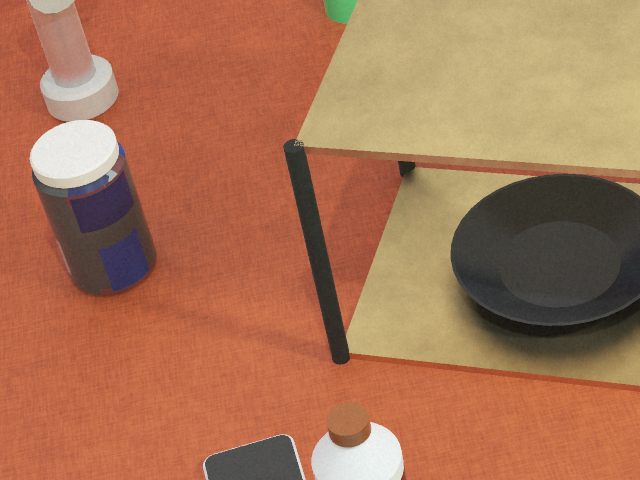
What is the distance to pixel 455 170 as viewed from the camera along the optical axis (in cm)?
145.4

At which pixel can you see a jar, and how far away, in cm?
(93, 207), 134.1 cm

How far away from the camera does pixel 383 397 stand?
1.28m

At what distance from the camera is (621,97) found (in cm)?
113.9

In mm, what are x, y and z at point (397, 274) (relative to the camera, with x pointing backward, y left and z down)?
(-1370, -67, 30)

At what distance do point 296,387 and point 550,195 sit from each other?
11.30 inches

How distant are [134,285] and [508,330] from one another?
34.2 cm

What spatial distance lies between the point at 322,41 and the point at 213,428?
51.4 centimetres

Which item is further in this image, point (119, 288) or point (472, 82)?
point (119, 288)

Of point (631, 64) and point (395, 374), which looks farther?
point (395, 374)

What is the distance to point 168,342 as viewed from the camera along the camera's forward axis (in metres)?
1.36

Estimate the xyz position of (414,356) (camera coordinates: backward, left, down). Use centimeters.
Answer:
(-129.8, -7.8, 9.6)

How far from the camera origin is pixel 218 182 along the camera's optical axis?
1507mm

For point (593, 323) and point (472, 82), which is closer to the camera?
point (472, 82)

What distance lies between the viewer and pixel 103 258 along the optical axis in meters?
1.38

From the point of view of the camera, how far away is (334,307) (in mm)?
1269

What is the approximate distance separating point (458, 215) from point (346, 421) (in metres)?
0.37

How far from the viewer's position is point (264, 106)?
1579 mm
